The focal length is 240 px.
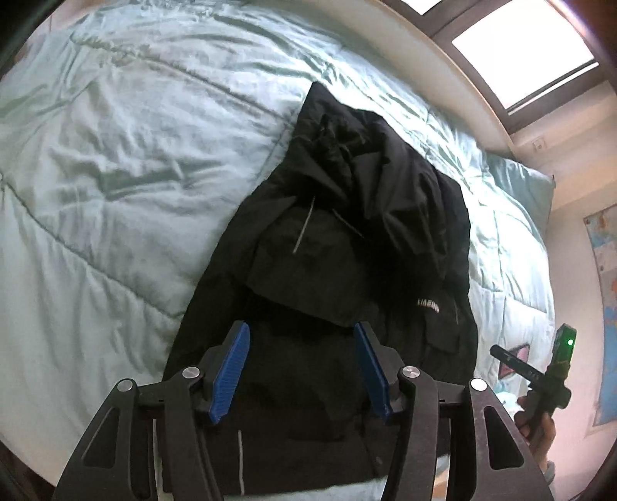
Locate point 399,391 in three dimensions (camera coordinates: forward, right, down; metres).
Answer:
(0.070, 0.034, 0.046)

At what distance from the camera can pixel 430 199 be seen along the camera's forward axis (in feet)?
1.010

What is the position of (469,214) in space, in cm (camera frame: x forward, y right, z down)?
(58.5, 50.5, -14.4)

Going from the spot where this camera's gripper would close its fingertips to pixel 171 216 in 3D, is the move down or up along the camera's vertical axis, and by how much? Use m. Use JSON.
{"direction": "up", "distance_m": 0.080}

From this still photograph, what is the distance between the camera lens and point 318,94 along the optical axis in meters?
0.336

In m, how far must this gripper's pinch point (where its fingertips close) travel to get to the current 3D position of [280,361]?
0.106

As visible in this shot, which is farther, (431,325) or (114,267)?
(431,325)

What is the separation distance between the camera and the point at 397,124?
1.718 ft

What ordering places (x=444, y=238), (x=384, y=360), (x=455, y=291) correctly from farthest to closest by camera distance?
1. (x=455, y=291)
2. (x=444, y=238)
3. (x=384, y=360)

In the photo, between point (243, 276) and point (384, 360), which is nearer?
point (384, 360)

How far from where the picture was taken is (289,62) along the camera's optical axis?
37.8 centimetres

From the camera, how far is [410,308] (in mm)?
328

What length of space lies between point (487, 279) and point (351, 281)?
1.765 feet

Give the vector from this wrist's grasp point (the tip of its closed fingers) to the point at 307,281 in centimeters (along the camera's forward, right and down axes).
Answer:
(11.9, 0.4, -1.3)

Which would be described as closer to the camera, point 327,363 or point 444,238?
point 327,363

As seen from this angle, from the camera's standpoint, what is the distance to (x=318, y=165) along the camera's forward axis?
0.936ft

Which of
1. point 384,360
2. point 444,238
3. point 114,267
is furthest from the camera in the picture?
point 444,238

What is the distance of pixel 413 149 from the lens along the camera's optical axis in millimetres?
349

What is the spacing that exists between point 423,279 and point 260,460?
12.04 inches

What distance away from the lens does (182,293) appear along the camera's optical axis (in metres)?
0.194

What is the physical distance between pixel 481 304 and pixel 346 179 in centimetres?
51.2

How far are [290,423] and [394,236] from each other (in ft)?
0.799

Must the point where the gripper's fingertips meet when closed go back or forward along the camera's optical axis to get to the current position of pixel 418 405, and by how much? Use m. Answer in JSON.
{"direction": "back", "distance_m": 0.073}

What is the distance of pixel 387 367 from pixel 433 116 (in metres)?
0.882

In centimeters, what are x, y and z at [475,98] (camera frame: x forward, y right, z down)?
(56.7, 65.9, -62.5)

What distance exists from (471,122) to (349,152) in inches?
32.63

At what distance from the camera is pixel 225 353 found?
0.289 ft
